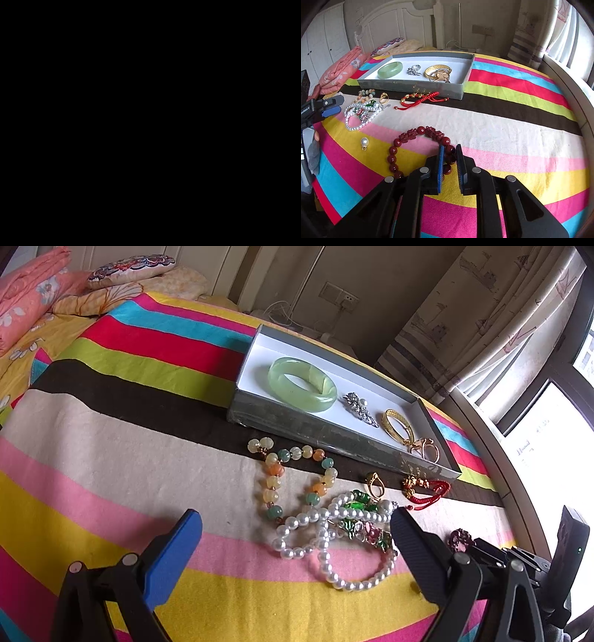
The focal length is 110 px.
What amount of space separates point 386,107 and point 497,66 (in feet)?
1.017

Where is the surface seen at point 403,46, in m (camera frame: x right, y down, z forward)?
(-0.400, -0.669, 0.804)

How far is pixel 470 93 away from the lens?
199 mm

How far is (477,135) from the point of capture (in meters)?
0.144

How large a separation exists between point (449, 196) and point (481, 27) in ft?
3.673

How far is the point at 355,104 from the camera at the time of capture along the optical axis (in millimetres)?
176

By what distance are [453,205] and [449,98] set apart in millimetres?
158

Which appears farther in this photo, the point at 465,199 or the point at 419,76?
the point at 419,76

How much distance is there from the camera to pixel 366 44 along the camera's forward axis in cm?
105.3

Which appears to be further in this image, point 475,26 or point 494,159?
point 475,26

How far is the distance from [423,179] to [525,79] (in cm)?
32.7

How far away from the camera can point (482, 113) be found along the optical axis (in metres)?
0.168

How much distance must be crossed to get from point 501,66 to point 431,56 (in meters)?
0.216

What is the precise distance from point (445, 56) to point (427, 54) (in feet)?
0.202

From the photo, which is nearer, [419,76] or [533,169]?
[533,169]

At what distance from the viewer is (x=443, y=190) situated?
102 mm

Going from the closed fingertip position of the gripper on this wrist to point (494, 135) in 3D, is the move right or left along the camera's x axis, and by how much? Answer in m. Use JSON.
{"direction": "right", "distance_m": 0.060}

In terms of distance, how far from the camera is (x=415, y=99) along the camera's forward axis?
0.635 feet

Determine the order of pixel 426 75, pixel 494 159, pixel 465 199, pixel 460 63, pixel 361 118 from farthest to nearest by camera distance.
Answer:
1. pixel 460 63
2. pixel 426 75
3. pixel 361 118
4. pixel 494 159
5. pixel 465 199

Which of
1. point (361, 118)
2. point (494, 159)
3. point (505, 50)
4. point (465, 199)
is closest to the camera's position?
point (465, 199)

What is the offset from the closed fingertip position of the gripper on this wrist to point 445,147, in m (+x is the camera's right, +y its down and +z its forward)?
(-0.004, -0.005, 0.001)

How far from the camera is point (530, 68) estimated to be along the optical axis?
0.304m

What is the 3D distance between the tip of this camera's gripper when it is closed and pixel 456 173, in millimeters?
27

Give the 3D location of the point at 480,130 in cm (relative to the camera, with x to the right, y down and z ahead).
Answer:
(4.3, 1.3, 14.8)

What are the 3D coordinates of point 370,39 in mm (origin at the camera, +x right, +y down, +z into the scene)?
(-1101, -1151, 982)

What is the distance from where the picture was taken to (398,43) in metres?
0.807

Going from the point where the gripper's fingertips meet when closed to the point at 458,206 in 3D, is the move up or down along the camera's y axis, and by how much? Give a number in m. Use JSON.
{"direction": "down", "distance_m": 0.050}
